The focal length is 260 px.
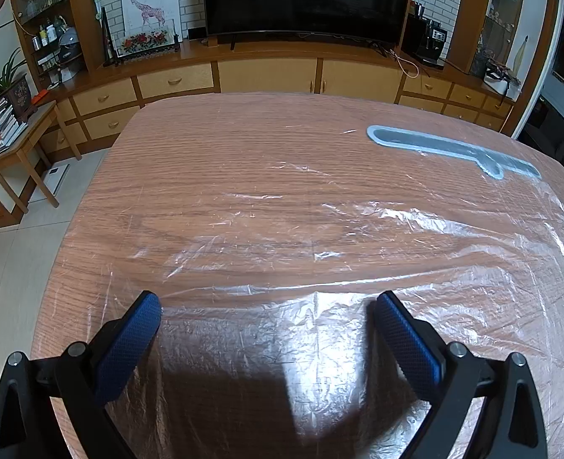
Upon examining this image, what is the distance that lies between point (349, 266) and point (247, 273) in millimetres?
50

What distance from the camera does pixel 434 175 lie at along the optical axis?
168 mm

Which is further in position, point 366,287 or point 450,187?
point 450,187

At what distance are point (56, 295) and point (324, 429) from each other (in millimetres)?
154

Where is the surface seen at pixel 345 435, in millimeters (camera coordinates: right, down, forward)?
(28, 85, 80)

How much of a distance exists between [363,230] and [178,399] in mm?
124

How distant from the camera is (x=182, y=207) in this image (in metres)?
0.140

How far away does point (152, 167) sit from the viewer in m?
0.158

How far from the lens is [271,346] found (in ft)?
0.333

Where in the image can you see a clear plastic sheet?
(416, 237)

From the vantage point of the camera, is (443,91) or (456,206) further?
(443,91)

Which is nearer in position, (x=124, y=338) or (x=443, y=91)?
(x=124, y=338)

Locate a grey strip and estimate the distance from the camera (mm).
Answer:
(450, 149), 192 mm

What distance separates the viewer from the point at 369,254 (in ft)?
0.423

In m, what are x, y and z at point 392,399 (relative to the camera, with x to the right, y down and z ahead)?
(0.050, 0.075, 0.088)

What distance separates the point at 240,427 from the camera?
0.080 meters

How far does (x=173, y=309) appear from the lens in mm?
107

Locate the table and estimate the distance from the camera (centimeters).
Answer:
(227, 153), 16.8 centimeters

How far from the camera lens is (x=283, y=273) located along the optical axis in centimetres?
12.1

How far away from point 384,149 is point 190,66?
51.83 inches
